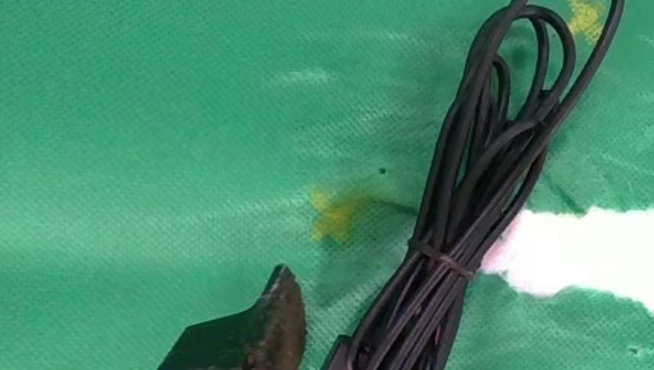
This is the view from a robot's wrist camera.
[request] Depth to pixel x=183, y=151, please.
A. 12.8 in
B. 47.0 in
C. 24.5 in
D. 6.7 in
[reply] D
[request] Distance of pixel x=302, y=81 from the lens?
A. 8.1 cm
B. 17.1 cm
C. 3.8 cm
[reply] B
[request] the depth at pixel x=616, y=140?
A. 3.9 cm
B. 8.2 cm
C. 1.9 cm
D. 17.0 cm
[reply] D
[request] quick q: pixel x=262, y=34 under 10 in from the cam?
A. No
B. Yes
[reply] B
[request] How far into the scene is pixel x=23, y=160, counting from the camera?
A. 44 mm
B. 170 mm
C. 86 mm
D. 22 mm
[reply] B
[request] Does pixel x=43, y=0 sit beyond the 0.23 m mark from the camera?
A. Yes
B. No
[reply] B
